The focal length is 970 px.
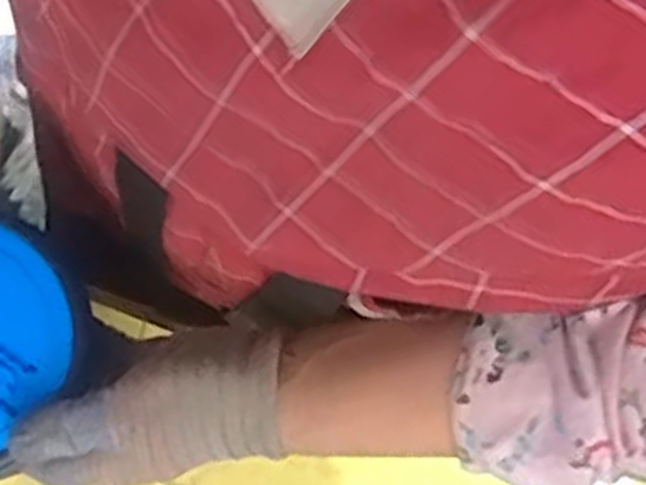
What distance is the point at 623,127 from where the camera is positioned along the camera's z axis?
24.5cm

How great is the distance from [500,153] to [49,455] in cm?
25.4

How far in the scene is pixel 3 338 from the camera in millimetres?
441

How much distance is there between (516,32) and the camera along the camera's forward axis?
23.7cm

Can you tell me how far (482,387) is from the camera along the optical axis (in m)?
0.398

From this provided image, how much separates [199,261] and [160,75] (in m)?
0.158

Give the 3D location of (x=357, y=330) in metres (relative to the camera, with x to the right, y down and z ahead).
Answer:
(0.013, 0.038, 0.427)

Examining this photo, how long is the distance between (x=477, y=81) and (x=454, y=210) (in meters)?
0.056

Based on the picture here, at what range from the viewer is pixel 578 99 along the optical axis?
0.244 metres

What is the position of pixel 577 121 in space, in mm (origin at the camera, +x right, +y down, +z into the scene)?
(58, -29, 249)

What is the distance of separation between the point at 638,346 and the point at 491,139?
0.497 feet

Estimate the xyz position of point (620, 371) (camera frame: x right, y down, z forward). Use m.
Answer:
(0.103, 0.047, 0.382)

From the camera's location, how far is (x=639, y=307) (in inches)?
15.30

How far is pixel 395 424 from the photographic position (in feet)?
1.335

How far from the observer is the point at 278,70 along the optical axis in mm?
287

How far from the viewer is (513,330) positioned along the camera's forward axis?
15.82 inches

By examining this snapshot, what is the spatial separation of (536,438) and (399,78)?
183 millimetres
